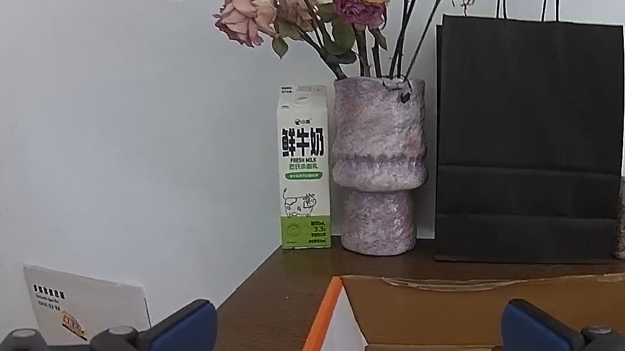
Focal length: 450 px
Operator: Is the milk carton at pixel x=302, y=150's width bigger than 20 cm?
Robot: nope
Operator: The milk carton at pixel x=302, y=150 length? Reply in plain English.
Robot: It measures roughly 23.9 cm.
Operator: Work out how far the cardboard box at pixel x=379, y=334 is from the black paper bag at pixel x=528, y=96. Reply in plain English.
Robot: It comes to 37.5 cm.
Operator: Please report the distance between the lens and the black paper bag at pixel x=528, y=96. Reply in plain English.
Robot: It's roughly 56.0 cm from the lens.
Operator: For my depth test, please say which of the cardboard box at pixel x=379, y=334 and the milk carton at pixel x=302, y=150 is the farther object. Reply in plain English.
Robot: Farther: the milk carton
